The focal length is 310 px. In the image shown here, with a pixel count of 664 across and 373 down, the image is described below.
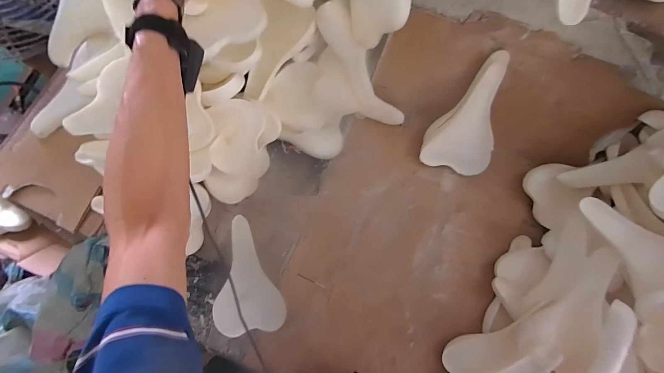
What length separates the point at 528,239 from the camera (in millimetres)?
719

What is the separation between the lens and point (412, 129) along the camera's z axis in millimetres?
812

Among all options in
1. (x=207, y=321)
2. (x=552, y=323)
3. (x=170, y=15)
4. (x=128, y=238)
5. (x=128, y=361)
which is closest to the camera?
(x=128, y=361)

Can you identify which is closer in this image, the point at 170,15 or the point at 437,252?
the point at 170,15

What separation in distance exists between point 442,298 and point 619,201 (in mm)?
435

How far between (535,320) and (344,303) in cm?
38.4

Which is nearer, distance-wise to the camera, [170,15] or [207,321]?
[170,15]

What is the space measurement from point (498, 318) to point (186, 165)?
690mm

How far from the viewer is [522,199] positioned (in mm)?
768

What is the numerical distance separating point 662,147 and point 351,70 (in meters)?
0.62

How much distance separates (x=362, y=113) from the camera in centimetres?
77.1

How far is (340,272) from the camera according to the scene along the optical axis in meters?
0.73

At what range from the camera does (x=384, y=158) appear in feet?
2.57

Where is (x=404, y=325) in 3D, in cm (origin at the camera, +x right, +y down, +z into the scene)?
(16.4, 31.7, 69.9)

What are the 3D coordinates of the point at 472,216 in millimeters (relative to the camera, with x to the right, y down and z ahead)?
(348, 76, 763)

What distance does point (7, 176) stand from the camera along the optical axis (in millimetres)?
741

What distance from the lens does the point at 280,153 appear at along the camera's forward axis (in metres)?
0.78

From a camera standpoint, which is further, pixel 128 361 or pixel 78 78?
pixel 78 78

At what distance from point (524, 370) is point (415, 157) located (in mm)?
495

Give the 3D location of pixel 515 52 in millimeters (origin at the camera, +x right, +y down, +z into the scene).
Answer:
(385, -282, 646)

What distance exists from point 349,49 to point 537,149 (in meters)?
0.52

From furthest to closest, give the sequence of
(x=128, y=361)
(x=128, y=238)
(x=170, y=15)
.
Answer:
(x=170, y=15)
(x=128, y=238)
(x=128, y=361)

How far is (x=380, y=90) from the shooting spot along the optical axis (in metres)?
0.80
